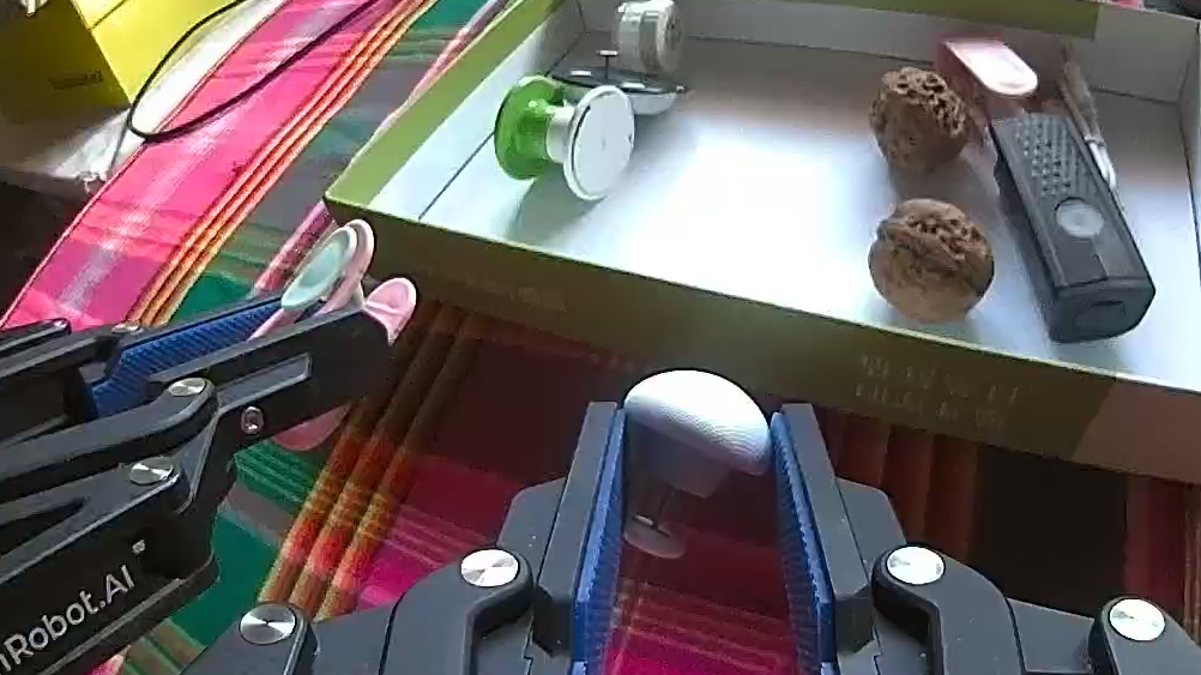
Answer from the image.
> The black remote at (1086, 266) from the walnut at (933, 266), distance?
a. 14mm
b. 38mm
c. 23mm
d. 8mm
b
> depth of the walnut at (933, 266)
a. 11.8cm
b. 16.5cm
b
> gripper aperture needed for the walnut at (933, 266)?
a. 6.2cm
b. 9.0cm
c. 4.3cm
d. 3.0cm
d
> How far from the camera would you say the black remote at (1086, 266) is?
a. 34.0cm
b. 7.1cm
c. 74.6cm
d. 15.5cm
d
